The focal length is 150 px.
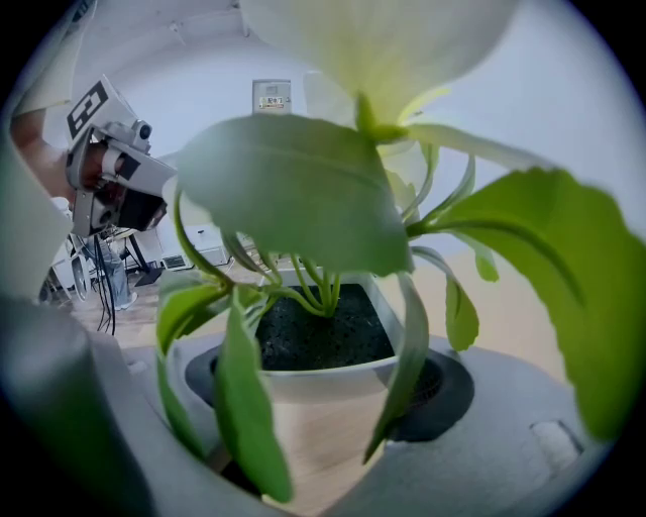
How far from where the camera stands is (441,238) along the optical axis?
678mm

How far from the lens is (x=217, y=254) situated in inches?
61.94

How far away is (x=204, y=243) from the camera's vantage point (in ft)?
5.274
